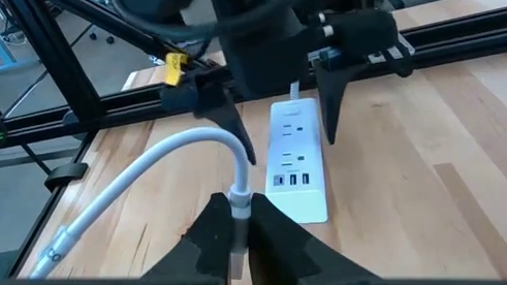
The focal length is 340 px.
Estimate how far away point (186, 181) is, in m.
0.370
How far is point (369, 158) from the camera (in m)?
0.320
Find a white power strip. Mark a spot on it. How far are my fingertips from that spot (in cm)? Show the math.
Where the fingertips would meet: pixel (240, 208), depth: about 10.9 cm
White power strip: pixel (295, 169), depth: about 28.2 cm
Ahead = object depth - fingertip depth = 28.2 - 10.9 = 17.3 cm
Right of the fingertips: about 6.4 cm
Down from the fingertips: about -0.3 cm
Straight-line distance = sqrt(ahead^2 + right^2 + down^2) = sqrt(17.3^2 + 6.4^2 + (-0.3)^2) = 18.4 cm
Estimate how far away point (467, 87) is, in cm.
35.5
